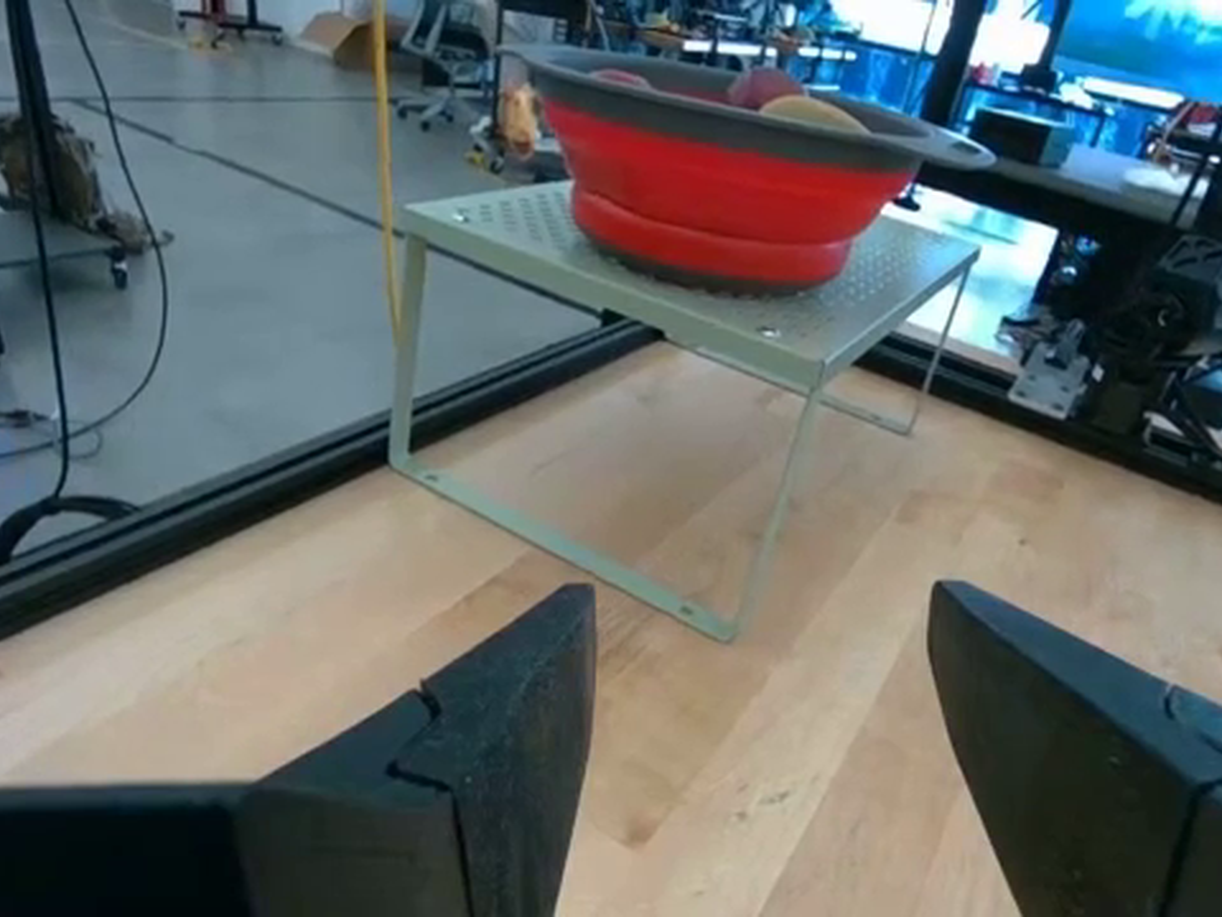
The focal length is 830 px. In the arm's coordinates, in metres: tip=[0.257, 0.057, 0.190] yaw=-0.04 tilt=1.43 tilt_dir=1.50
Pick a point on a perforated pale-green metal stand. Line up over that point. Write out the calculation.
Perforated pale-green metal stand: at (759, 322)
Spot straight below the gripper: below the picture
Error right in the picture ≈ 0.030 m
Error up in the picture ≈ 0.254 m
Picture right, in the arm's axes = (cos(yaw), sin(yaw)) = (cos(-0.04), sin(-0.04)) = (0.999, -0.040)
Picture up, in the arm's axes = (-sin(yaw), cos(yaw)) = (0.040, 0.999)
Move = error right · picture right + error up · picture up = 0.030 · (0.999, -0.040) + 0.254 · (0.040, 0.999) = (0.040, 0.253) m
Goal = tip + move = (0.257, 0.057) + (0.040, 0.253) = (0.297, 0.310) m
Distance to move = √(0.040² + 0.253²) = 0.256 m
Lined up to begin with (within 0.02 m)? 0.256 ≥ 0.02, so no
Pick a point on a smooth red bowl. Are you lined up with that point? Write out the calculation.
Smooth red bowl: at (729, 177)
Spot straight below the gripper: below the picture
Error right in the picture ≈ 0.003 m
Error up in the picture ≈ 0.252 m
Picture right, in the arm's axes = (cos(yaw), sin(yaw)) = (cos(-0.04), sin(-0.04)) = (0.999, -0.040)
Picture up, in the arm's axes = (-sin(yaw), cos(yaw)) = (0.040, 0.999)
Move = error right · picture right + error up · picture up = 0.003 · (0.999, -0.040) + 0.252 · (0.040, 0.999) = (0.013, 0.252) m
Goal = tip + move = (0.257, 0.057) + (0.013, 0.252) = (0.270, 0.309) m
Distance to move = √(0.013² + 0.252²) = 0.252 m
Lined up (within 0.02 m)? 0.252 ≥ 0.02, so no
